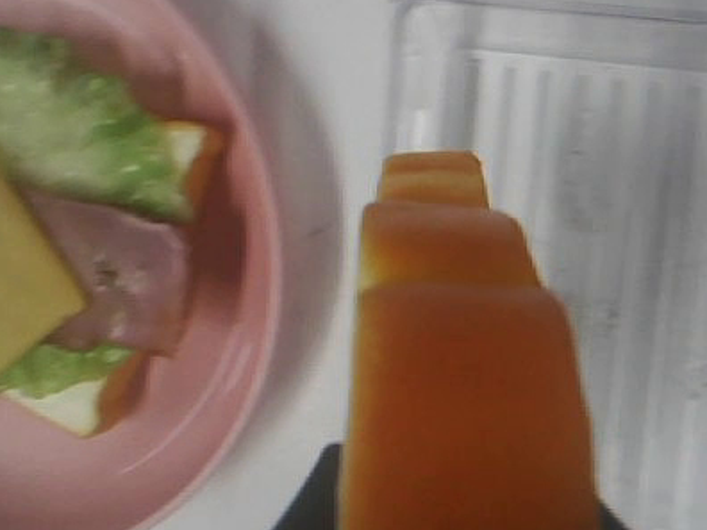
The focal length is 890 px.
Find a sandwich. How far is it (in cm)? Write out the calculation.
Location: (106, 179)
Edge pixels: (33, 409), (37, 34)
Apparent size = √((37 - 33)² + (409 - 34)²) = 375 px
Real size ≈ 11.6 cm
Distance = focal length · real size / apparent size = 890 · 11.6 / 375 = 27.5 cm
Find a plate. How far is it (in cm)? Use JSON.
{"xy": [2, 486], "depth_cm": 30.8}
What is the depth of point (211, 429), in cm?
28.6
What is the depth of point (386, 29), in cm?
28.0
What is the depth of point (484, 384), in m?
0.074
